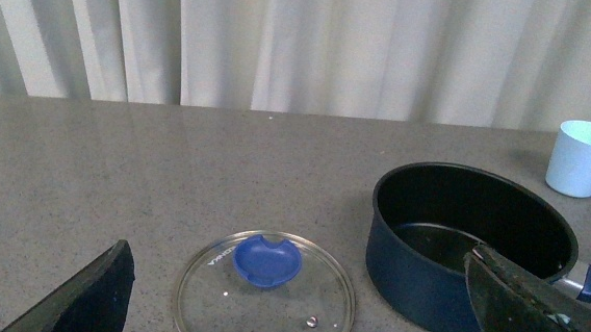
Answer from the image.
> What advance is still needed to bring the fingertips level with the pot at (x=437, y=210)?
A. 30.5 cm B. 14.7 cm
A.
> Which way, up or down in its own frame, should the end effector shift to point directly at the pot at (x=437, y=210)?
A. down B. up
A.
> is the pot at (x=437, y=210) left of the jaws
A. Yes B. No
B.
